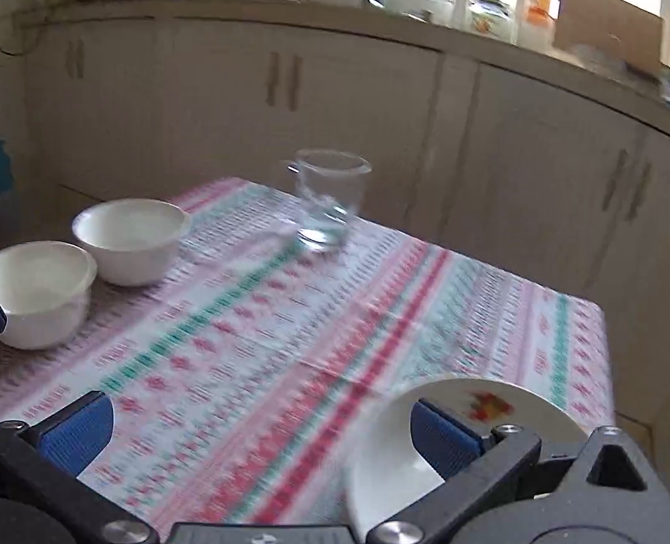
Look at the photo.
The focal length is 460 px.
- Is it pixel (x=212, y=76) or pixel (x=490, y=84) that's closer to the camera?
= pixel (x=490, y=84)
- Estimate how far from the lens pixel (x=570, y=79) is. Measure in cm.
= 78.0
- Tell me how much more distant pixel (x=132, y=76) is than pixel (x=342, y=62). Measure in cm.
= 25.4
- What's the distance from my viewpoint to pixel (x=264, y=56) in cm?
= 107.1
